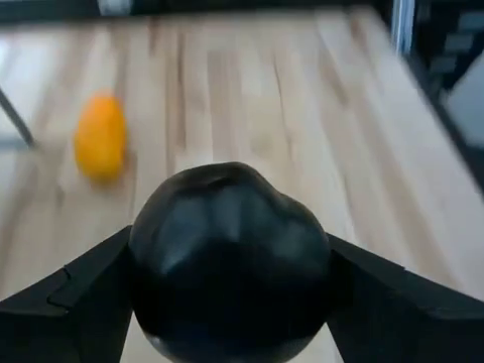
Question: fingertips—the black ball @ (228, 259) distance? Give it in centimetres.
Answer: Around 3.6 centimetres.

